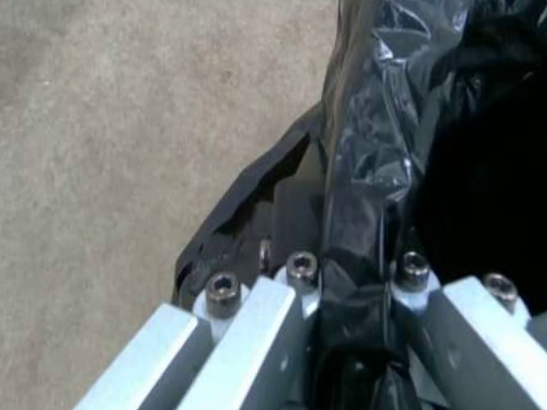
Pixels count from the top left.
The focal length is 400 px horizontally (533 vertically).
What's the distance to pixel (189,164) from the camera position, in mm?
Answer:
Approximately 507 mm.
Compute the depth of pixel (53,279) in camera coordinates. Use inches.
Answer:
It's roughly 17.6 in from the lens.
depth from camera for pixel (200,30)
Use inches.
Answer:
It's roughly 23.0 in from the lens.
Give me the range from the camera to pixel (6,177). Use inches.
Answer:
Roughly 18.9 in.
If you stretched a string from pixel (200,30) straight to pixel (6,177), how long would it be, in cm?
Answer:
Straight line: 28.8 cm.
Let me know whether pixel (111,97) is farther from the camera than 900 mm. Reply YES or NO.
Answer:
NO
